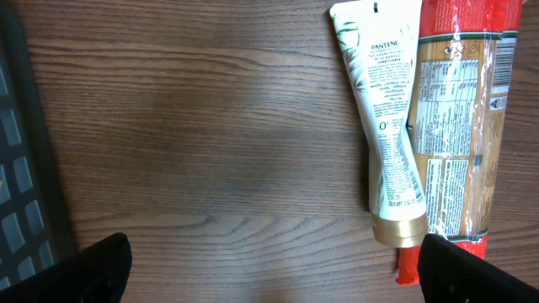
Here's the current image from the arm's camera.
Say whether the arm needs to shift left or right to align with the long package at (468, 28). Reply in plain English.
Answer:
The answer is right.
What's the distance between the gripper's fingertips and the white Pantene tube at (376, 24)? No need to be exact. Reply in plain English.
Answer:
approx 21 cm
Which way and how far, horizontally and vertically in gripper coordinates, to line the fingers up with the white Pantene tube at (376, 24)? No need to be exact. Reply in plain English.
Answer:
Shift 9 cm right and 7 cm up.
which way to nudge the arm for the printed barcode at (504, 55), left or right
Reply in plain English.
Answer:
Confirmed: right.
